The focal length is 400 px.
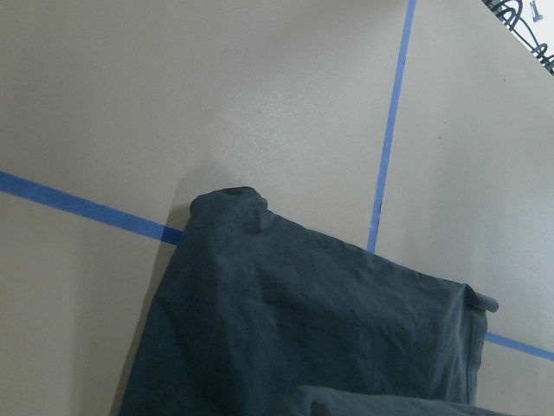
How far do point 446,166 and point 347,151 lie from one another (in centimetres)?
14.1

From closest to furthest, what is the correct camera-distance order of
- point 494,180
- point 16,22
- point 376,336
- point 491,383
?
point 16,22 < point 376,336 < point 491,383 < point 494,180

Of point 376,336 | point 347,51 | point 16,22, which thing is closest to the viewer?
point 16,22

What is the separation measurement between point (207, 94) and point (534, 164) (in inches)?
18.53

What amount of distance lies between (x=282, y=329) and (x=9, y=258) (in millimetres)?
173

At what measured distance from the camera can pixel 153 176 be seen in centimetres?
25.7

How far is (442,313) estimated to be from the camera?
0.388 meters

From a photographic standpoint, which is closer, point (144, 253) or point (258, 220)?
point (144, 253)

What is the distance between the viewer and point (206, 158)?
0.914 ft

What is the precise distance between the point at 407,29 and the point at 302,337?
326 mm

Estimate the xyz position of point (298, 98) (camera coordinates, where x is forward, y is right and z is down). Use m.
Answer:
(0.328, 0.017, -0.091)

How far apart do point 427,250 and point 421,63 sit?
195 mm

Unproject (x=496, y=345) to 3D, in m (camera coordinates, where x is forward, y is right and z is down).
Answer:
(0.450, 0.245, 0.151)

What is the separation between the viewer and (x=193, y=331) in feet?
0.826

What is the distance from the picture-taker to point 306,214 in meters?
0.321

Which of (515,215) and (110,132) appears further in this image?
(515,215)

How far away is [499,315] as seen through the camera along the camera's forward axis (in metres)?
0.459

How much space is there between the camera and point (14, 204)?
215 millimetres

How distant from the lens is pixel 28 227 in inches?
8.56

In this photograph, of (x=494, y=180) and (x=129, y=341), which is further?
(x=494, y=180)

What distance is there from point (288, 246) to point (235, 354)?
0.273ft

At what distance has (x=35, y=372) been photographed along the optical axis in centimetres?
21.2

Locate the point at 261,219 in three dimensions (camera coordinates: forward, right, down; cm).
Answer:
(28.0, -1.1, 0.6)
